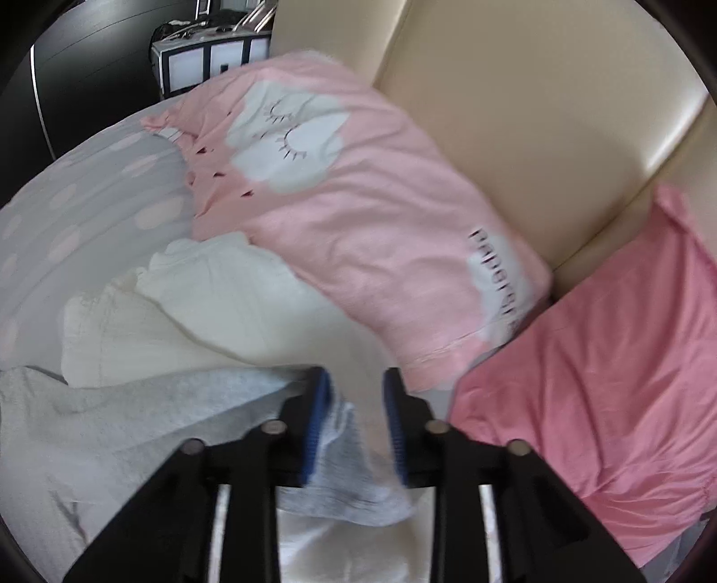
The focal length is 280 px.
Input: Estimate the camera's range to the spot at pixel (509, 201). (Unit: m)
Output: 0.344m.
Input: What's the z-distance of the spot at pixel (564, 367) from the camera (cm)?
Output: 22.8cm.
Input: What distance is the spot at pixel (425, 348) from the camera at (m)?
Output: 0.271m.
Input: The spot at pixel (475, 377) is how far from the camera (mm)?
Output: 283mm.
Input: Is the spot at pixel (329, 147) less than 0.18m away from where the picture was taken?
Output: No.
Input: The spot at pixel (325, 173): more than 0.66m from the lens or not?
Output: No.
